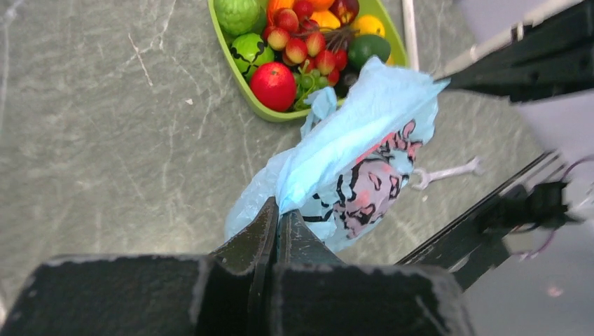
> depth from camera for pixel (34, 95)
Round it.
roughly 45 cm
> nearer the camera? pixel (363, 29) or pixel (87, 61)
pixel (87, 61)
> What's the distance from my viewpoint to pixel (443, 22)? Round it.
roughly 80 cm
